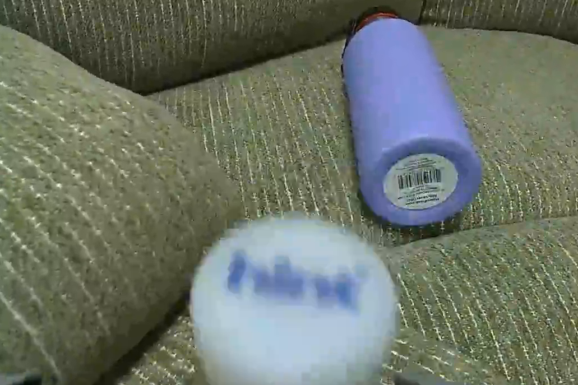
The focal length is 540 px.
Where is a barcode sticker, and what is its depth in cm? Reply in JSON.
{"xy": [422, 181], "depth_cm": 33.0}
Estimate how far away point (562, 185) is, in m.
0.383
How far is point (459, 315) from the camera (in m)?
0.302
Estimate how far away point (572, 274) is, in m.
0.320
